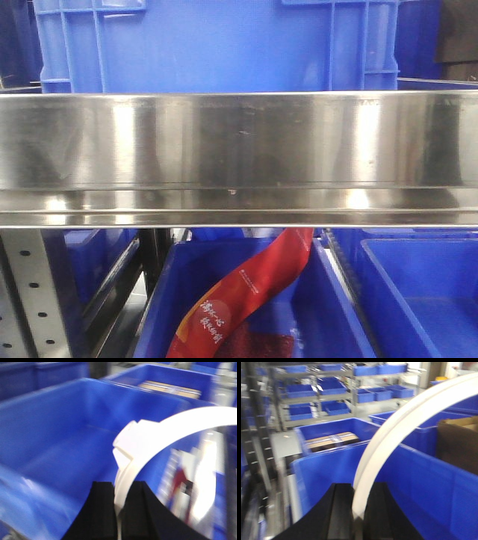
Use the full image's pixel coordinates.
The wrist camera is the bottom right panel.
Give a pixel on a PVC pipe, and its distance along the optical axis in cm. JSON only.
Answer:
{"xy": [387, 430], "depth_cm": 10.7}

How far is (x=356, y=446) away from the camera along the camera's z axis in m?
0.590

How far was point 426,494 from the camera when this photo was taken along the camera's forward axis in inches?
19.46

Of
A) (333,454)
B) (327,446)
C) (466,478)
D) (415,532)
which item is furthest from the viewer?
(327,446)

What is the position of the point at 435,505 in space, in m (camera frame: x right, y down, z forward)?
(0.203, 0.158, 0.470)

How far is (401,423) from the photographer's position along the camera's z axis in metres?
0.103

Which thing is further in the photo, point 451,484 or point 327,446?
point 327,446

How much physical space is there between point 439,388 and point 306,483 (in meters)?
0.505

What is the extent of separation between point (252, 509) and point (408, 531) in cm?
65.1

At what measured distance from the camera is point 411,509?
51.1cm

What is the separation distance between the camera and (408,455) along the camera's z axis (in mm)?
535

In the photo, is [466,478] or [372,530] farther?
[466,478]

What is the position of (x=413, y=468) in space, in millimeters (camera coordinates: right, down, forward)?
(166, 73, 522)

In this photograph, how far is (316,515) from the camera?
81 mm

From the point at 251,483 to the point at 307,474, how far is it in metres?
0.307

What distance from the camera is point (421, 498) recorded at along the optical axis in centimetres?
51.4

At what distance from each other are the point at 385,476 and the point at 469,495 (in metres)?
0.294

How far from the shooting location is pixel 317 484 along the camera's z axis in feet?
1.850
